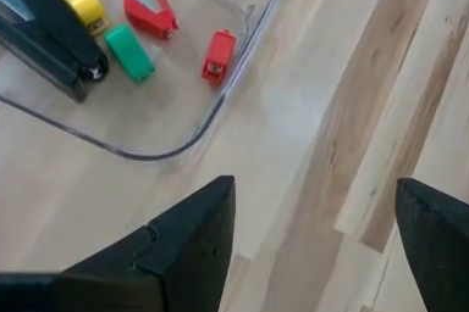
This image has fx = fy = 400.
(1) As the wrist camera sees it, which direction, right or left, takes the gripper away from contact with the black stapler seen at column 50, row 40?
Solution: Right
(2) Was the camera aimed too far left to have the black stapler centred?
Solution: No
